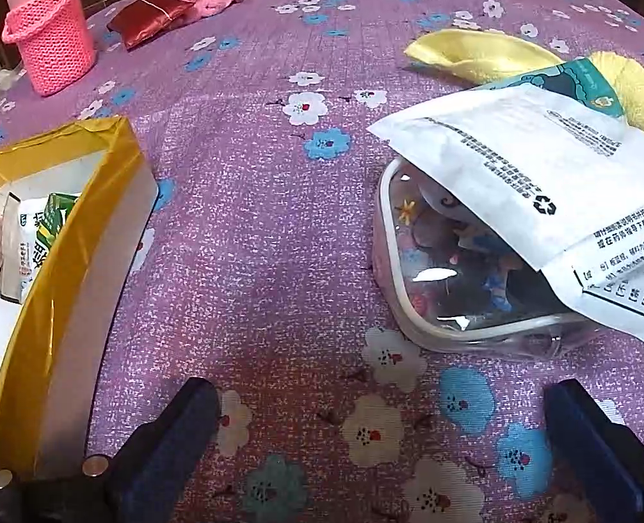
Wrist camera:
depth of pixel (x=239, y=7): 35.6 cm
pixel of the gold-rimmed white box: (x=70, y=235)
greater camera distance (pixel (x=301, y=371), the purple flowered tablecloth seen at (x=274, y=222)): the purple flowered tablecloth seen at (x=274, y=222)
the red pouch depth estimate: 33.8 cm
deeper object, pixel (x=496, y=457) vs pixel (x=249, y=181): pixel (x=249, y=181)
